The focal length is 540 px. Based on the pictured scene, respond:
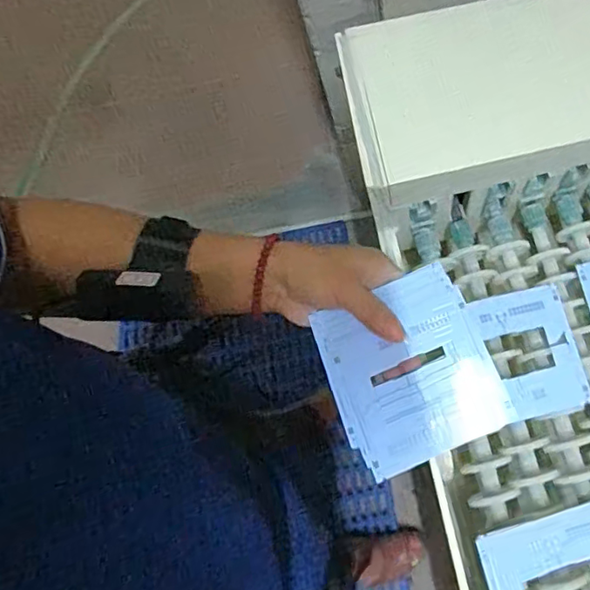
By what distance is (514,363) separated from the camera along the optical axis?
435mm

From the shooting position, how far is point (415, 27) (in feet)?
1.365

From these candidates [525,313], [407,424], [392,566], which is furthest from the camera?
[392,566]

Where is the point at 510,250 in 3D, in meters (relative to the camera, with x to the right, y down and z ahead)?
(0.203, -0.040, 0.470)

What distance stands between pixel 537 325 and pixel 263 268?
0.231m

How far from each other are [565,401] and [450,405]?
0.109m

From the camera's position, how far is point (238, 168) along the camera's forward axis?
146.8 cm

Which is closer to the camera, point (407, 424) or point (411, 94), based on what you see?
point (407, 424)

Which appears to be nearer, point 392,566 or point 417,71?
point 417,71

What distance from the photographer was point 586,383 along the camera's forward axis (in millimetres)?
412

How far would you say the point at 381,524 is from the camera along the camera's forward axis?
1316 millimetres

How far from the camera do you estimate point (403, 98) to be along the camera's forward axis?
1.446 feet

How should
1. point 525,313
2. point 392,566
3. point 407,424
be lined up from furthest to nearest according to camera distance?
point 392,566
point 525,313
point 407,424

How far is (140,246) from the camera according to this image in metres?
0.415

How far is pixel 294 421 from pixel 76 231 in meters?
1.069

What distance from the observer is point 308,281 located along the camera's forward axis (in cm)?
41.0

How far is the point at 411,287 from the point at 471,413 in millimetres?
101

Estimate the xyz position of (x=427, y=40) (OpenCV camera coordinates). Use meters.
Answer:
(0.112, -0.216, 0.417)

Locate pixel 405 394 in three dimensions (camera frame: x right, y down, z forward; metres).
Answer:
(0.084, 0.071, 0.396)

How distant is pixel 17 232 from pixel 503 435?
0.392 metres

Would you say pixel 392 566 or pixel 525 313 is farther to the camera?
pixel 392 566

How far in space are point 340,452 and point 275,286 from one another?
104.7 centimetres

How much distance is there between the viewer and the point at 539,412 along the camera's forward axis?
41.7cm
